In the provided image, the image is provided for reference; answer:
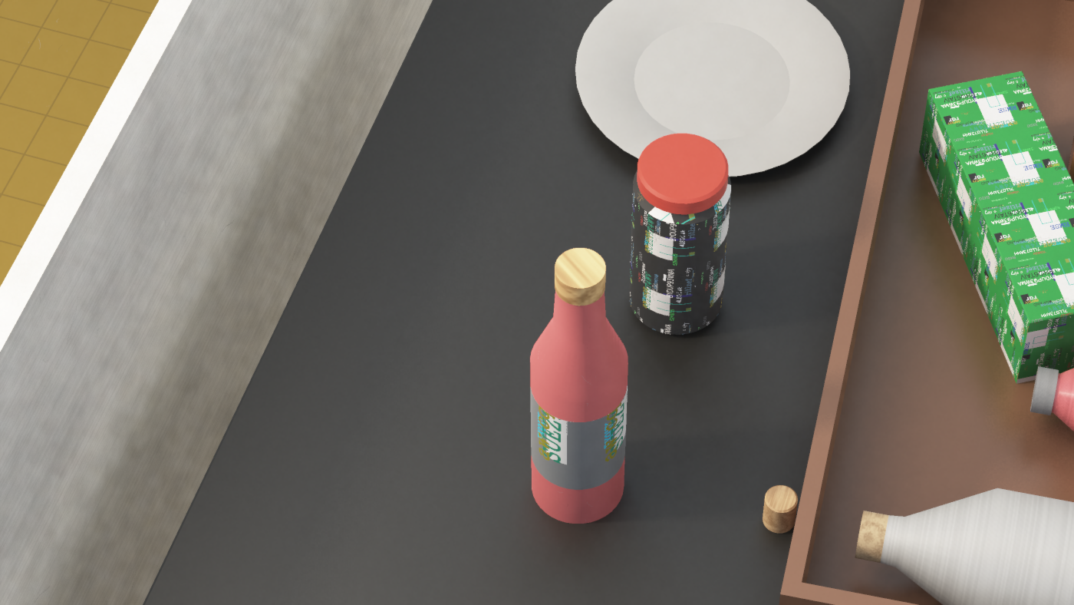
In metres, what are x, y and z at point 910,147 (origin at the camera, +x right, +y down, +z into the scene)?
(0.263, -0.110, 2.085)

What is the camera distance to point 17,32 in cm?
305.8

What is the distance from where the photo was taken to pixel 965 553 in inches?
70.64

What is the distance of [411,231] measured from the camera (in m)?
2.045

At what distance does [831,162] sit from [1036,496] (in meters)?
0.354

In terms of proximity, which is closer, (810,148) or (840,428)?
(840,428)

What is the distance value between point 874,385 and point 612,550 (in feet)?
0.710

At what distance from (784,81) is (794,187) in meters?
0.095

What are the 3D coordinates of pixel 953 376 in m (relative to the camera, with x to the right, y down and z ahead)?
(0.277, 0.049, 1.966)

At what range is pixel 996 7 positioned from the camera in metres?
2.164

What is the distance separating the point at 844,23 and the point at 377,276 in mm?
405

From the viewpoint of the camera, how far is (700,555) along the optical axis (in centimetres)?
188.6

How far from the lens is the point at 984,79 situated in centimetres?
203.1

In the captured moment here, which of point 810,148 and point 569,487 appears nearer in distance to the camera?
point 569,487

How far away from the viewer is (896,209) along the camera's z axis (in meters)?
2.051

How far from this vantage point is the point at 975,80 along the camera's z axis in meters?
2.031

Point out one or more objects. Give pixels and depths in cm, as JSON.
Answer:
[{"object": "plate", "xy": [715, 76], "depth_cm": 212.3}, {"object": "box", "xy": [1007, 213], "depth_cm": 196.0}]
